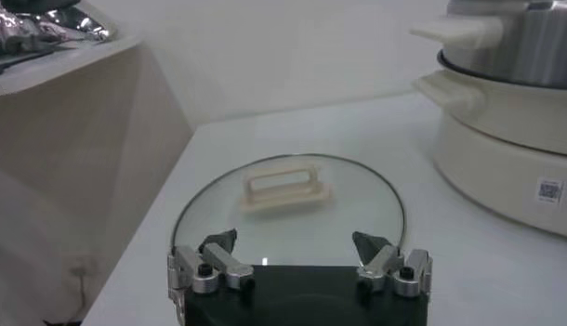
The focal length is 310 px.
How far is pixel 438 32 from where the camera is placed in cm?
27.0

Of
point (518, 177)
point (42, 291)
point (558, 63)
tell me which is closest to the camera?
point (558, 63)

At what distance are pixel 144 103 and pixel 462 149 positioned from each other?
63.3 centimetres

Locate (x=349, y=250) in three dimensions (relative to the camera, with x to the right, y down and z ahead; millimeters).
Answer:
(70, 92, 320)

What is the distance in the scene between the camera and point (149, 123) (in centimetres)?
71.3

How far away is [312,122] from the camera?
606 millimetres

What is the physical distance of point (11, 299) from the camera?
102.0 cm

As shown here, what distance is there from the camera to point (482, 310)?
248mm

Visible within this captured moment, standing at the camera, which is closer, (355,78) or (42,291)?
(355,78)

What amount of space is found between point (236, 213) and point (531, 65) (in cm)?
33.3

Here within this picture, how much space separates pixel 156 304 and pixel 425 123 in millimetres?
488

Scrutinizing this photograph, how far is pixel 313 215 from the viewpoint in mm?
371

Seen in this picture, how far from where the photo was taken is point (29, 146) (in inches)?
29.21

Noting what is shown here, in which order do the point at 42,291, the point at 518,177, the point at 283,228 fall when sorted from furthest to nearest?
the point at 42,291
the point at 283,228
the point at 518,177

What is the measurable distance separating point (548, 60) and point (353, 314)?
0.245m

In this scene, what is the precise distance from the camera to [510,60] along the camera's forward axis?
0.250m

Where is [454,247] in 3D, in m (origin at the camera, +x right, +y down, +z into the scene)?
(0.170, 0.084, 0.301)

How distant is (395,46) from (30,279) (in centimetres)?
126.5

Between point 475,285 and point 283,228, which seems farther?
point 283,228

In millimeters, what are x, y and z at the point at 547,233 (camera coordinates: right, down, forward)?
(259, 69, 296)

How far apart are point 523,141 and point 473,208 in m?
0.100

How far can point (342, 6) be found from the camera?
1.938ft

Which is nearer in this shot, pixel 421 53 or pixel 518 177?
pixel 518 177
